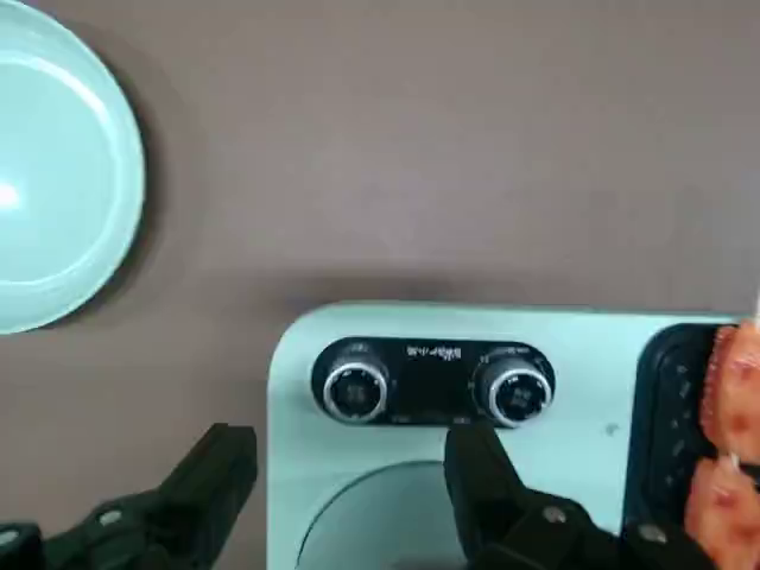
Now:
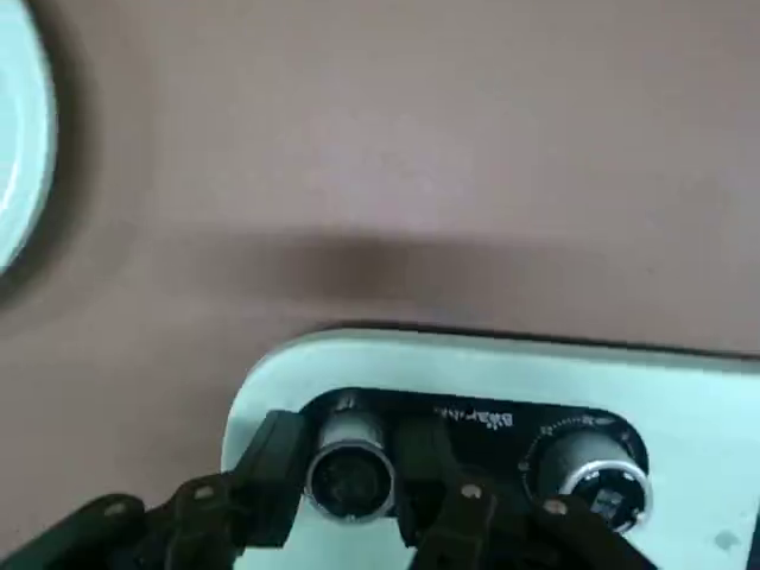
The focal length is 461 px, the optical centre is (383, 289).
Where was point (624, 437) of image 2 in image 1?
[537, 361]
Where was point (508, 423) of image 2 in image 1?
[458, 355]
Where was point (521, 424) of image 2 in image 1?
[467, 356]
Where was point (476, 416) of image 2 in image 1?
[436, 352]
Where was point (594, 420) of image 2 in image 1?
[515, 350]
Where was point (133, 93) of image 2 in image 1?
[192, 149]
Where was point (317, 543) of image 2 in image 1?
[334, 447]
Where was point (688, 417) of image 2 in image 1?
[579, 345]
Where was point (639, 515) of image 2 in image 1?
[542, 405]
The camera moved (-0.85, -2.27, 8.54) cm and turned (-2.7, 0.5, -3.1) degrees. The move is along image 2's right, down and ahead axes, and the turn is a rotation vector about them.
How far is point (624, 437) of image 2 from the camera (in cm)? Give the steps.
Same point in image 1: (537, 361)
Lens distortion: small
Without the rotation = (537, 361) rotated by (2.7, -0.5, 3.1) degrees = (528, 347)
Parallax in x = 528 - 624 = -96 px
Pixels from centre = 528 - 383 = 145 px
Depth = (focal length · move right - pixels from centre · move ahead) / parallax = (461 · (-0.85) - 145 · 8.54) / (-96) = (-391.85 - 1238.3) / (-96) = -1630.15 / (-96) = 17.0 cm
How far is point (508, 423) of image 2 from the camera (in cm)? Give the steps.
Same point in image 1: (458, 355)
Lens distortion: small
Without the rotation = (458, 355) rotated by (2.7, -0.5, 3.1) degrees = (450, 337)
Parallax in y = 337 - 423 = -86 px
Pixels from centre = 337 - 289 = 48 px
Depth = (focal length · move down - pixels from centre · move ahead) / parallax = (461 · (-2.27) - 48 · 8.54) / (-86) = (-1046.47 - 409.92) / (-86) = -1456.39 / (-86) = 16.9 cm
